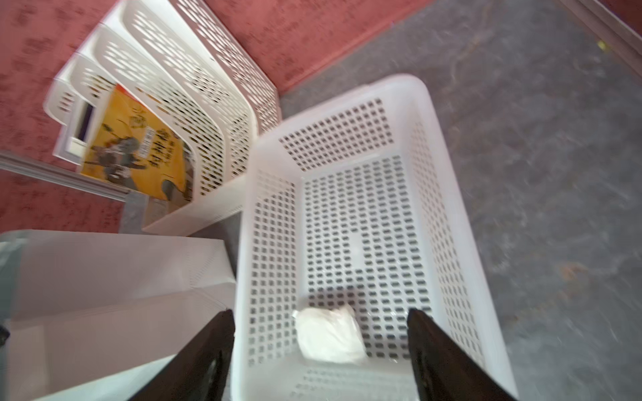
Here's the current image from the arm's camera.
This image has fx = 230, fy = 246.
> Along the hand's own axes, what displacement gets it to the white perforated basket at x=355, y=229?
0.057 metres to the right / 0.109 metres down / 0.228 metres forward.
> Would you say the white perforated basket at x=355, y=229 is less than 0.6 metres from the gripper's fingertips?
Yes.
